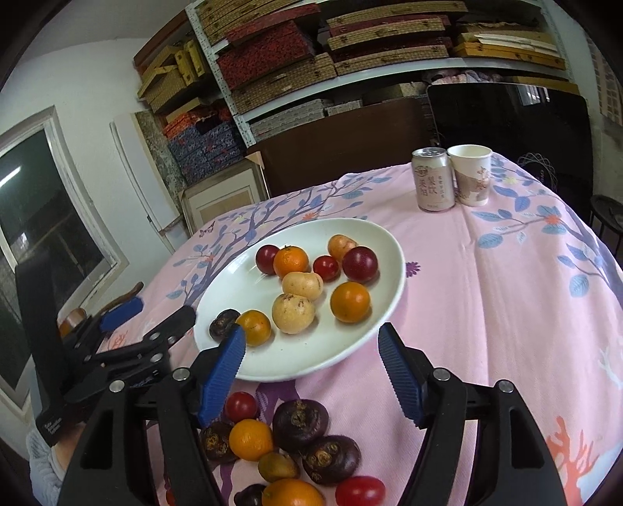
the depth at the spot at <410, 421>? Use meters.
0.14m
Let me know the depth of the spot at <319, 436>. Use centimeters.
14cm
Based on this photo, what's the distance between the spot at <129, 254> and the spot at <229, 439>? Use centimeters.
139cm
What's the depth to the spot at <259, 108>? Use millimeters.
998mm
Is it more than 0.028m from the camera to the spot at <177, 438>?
yes
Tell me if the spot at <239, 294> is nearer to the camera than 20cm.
no
